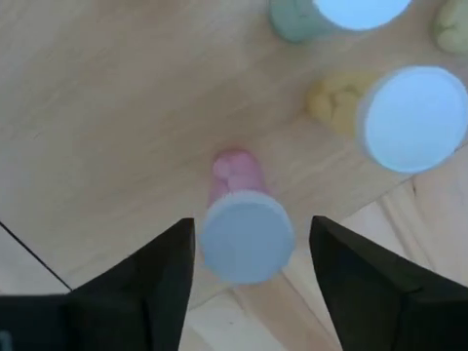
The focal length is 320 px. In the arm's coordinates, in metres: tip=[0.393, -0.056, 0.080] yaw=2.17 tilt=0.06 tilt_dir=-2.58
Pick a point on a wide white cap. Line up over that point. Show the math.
Wide white cap: pixel (413, 115)
Where the gripper would land: (253, 231)
Error right in the image ≈ 0.036 m
Error up in the image ≈ 0.042 m
Image right, in the arm's axes = (cos(yaw), sin(yaw)) = (cos(2.17), sin(2.17)) = (-0.564, 0.826)
Image up, in the arm's axes = (-sin(yaw), cos(yaw)) = (-0.826, -0.564)
Move = error right × image right + error up × image up = 0.036 × (-0.564, 0.826) + 0.042 × (-0.826, -0.564) = (-0.055, 0.006) m
New position = tip + move = (0.393, -0.056) + (-0.055, 0.006) = (0.338, -0.050) m
Length of the move = √((-0.055)² + 0.006²) = 0.055 m
Lined up before moving (within 0.02 m)? 0.055 ≥ 0.02, so no
